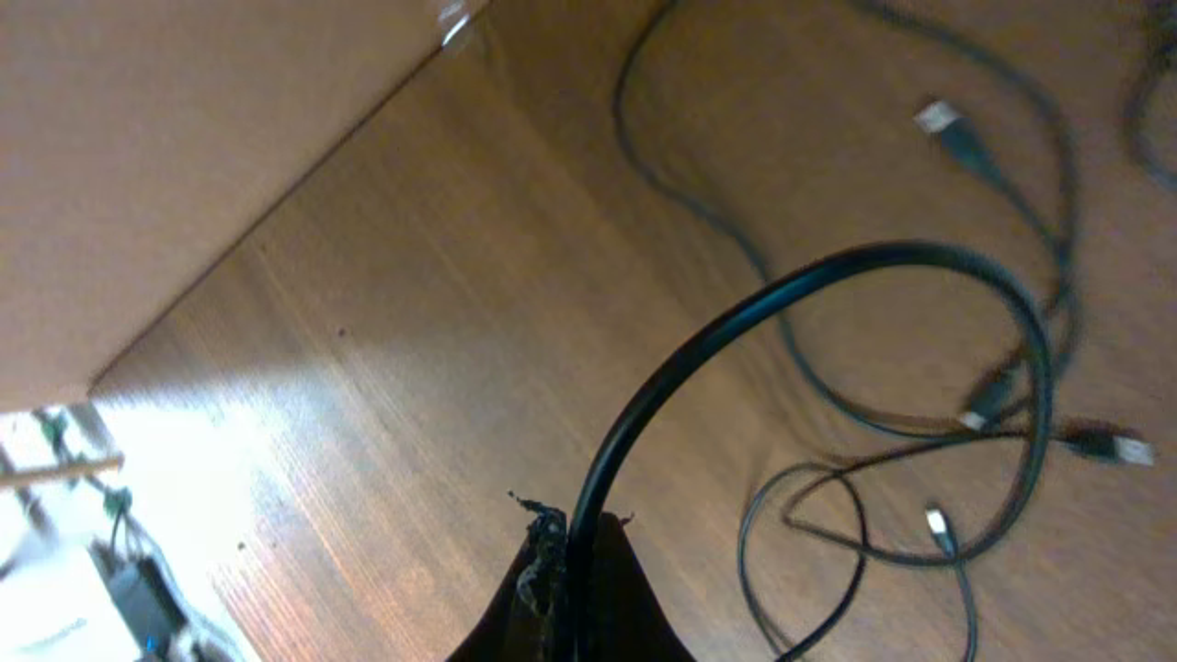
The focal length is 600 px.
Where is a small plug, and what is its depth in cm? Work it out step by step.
Pixel: (942, 122)
Edges: (926, 107), (1003, 178)
Size in pixels = √((1003 - 926)² + (178 - 107)²) = 105 px
Physical size ≈ 5.8 cm
Depth = focal length × physical size / size in pixels = 600 × 5.8 / 105 = 33.1 cm
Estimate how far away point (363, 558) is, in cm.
40.2
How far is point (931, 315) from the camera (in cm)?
33.5
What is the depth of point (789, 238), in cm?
35.0
